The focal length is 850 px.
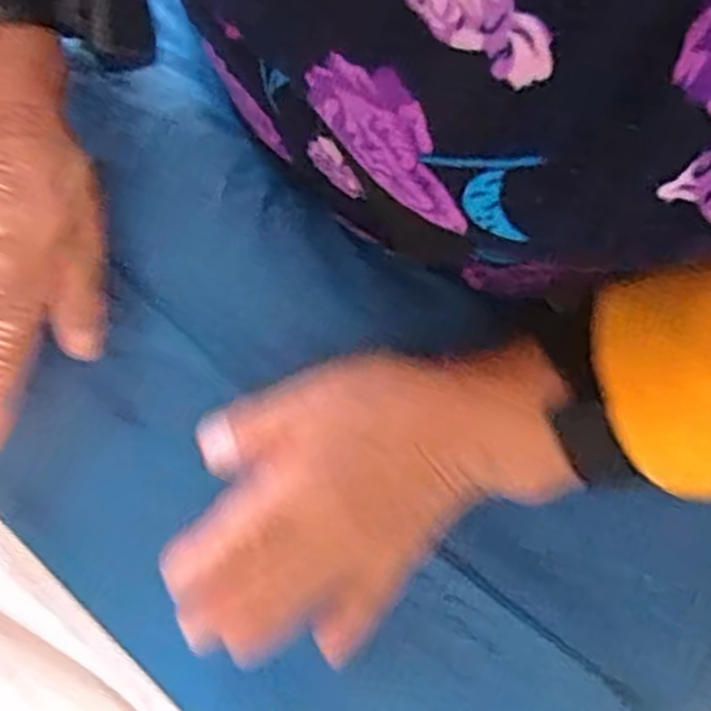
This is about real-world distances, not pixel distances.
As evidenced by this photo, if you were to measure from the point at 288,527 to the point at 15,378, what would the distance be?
0.138 metres

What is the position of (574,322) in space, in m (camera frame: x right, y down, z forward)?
(0.091, -0.016, 0.380)

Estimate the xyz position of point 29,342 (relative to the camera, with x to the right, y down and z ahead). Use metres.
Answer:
(-0.147, -0.007, 0.368)

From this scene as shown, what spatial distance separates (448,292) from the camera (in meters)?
0.395

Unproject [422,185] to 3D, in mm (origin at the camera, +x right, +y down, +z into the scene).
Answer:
(19, -52, 255)

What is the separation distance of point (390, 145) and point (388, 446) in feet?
0.443

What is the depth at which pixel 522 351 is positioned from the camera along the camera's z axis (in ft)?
1.092

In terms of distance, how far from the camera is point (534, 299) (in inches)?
15.18

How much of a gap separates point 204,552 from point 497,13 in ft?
0.832

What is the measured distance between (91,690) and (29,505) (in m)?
0.094

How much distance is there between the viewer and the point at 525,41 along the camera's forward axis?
0.653 feet

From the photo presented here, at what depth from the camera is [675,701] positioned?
0.410 metres

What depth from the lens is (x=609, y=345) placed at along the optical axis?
1.032ft

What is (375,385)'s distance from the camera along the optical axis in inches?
13.68

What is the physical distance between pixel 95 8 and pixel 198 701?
1.094 feet

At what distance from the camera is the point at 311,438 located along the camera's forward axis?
351 millimetres

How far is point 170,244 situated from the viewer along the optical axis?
40.3 cm
